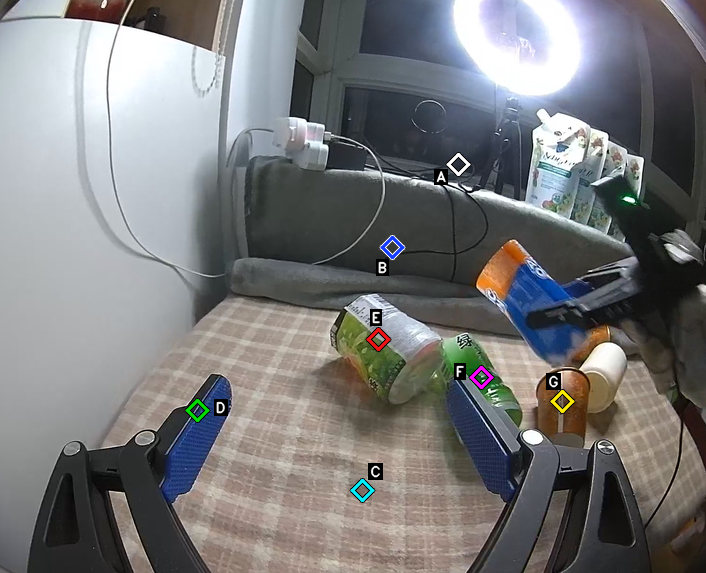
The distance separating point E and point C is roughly 13.4 centimeters.
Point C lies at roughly 18.6 centimeters from the camera.
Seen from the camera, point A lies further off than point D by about 98.9 centimeters.
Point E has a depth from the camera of 26.1 centimeters.
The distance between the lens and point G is 21.8 centimeters.
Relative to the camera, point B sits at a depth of 42.7 centimeters.
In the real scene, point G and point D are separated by 30.6 centimeters, point to point.
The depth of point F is 24.0 centimeters.
